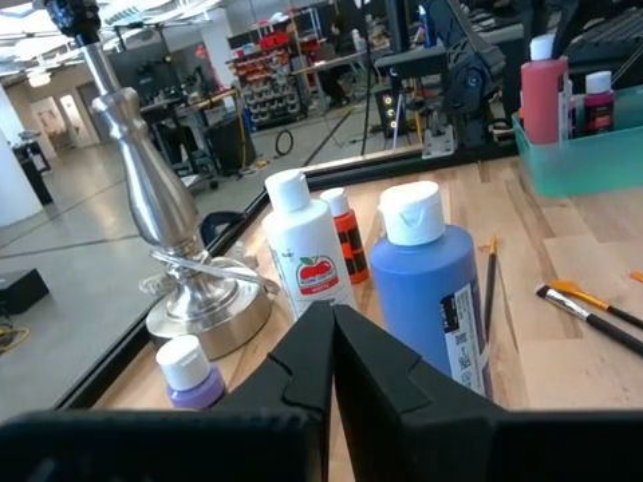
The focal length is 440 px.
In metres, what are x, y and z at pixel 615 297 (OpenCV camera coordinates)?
(0.223, 0.044, 0.344)

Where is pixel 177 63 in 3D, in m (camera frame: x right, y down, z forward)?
(-1.395, -1.714, 4.102)

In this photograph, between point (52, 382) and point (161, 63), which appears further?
point (161, 63)

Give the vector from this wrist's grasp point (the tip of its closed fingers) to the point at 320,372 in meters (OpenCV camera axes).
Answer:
(-0.003, 0.001, -0.041)

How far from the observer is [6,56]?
13.258ft

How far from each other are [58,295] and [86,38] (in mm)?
2623

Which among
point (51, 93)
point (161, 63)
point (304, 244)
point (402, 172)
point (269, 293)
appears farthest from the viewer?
point (51, 93)

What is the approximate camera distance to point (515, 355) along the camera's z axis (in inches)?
12.53

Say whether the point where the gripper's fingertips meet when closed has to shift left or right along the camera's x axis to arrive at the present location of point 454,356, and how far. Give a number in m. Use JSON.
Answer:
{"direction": "right", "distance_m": 0.065}

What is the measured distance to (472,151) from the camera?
0.681m

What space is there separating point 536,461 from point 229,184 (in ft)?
11.656

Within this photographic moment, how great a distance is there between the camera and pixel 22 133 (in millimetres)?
4090

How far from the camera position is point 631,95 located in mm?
600

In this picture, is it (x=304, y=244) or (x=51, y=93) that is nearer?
(x=304, y=244)

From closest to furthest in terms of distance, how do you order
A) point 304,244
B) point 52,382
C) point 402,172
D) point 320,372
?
point 320,372 → point 304,244 → point 402,172 → point 52,382

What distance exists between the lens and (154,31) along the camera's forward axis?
402.1 cm

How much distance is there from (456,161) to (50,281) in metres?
2.855

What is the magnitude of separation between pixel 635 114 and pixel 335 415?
1.970ft

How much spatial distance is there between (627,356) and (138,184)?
15.51 inches

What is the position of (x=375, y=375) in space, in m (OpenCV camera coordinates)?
(0.009, 0.022, 0.070)

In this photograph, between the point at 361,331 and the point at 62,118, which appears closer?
the point at 361,331

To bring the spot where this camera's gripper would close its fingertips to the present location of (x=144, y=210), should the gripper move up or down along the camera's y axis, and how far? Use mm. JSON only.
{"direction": "up", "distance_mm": 48}

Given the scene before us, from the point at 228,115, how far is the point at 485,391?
12.877 feet

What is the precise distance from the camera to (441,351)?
0.225m

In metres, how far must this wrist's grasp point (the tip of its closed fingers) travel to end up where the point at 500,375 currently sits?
0.242

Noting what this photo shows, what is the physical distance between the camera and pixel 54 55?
4.260 meters

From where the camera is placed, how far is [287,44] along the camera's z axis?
4.260 meters
